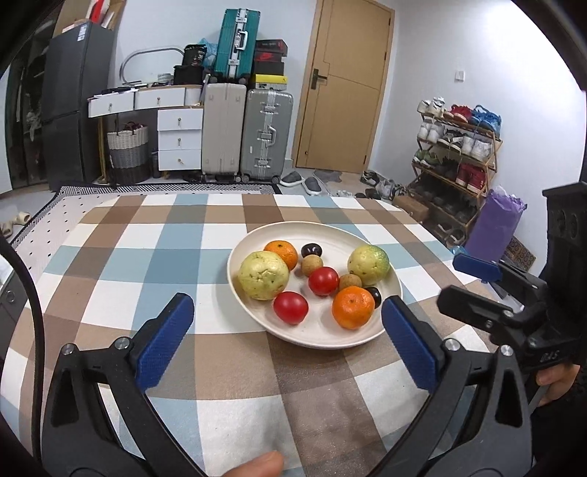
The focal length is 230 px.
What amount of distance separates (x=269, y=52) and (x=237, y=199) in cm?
180.0

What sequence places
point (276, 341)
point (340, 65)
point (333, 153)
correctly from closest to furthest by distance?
point (276, 341) < point (340, 65) < point (333, 153)

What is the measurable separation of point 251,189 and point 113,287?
1.65m

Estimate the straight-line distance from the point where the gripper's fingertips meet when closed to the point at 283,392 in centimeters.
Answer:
11.1

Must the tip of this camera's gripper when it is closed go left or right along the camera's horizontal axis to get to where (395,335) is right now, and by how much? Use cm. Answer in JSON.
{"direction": "right", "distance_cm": 4.9}

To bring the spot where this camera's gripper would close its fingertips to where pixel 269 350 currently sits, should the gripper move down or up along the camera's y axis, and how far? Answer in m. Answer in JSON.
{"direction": "down", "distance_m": 0.082}

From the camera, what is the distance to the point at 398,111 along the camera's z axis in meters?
2.12

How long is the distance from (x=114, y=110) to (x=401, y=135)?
2.86m

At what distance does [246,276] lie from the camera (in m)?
0.23

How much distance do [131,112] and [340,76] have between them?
7.108ft

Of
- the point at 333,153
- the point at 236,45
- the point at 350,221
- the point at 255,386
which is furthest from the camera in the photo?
the point at 333,153

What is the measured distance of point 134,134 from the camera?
1434 mm

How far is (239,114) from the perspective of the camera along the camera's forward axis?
5.314 feet

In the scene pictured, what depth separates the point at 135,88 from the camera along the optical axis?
4.346 ft

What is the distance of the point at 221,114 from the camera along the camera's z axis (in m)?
1.58

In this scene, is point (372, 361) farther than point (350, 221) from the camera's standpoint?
No

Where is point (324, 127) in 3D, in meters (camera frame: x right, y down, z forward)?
(0.427, -1.165, 2.360)

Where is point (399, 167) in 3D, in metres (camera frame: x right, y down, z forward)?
(1.250, -0.703, 2.223)

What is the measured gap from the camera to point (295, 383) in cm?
16.9

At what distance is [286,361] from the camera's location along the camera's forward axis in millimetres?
189

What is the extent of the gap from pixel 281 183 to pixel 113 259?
5.881 feet

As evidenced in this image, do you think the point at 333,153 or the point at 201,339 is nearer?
the point at 201,339

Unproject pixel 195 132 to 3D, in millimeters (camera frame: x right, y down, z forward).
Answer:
(-746, -799, 1611)

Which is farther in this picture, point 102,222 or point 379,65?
point 379,65

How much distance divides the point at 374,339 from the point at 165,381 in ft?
0.71

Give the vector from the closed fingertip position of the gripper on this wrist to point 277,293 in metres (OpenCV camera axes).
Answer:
(-0.010, 0.031, 0.100)

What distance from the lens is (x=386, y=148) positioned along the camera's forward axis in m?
2.43
